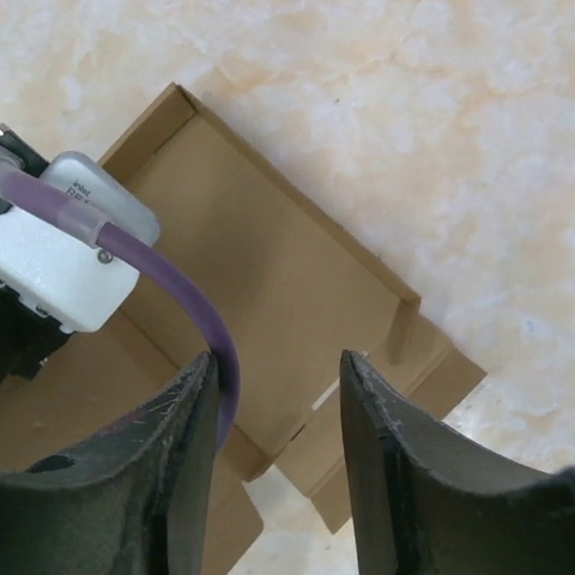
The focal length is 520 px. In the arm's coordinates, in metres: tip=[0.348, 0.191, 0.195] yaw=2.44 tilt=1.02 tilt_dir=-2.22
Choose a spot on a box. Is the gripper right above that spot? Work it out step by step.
Box: at (306, 294)
Going straight down, the gripper lands at: (310, 365)
Gap right in the picture: about -0.003 m
Gap up in the picture: about 0.045 m
Picture right, in the arm's axes = (cos(yaw), sin(yaw)) = (cos(2.44), sin(2.44)) = (-0.764, 0.645)
Picture up, in the arm's axes = (-sin(yaw), cos(yaw)) = (-0.645, -0.764)
Move = gap right * picture right + gap up * picture up = -0.003 * (-0.764, 0.645) + 0.045 * (-0.645, -0.764) = (-0.027, -0.036) m
Goal = tip + move = (0.348, 0.191) + (-0.027, -0.036) = (0.321, 0.155) m
Length of the move = sqrt((-0.027)^2 + (-0.036)^2) = 0.045 m
Lined up (within 0.02 m)? 0.045 >= 0.02, so no
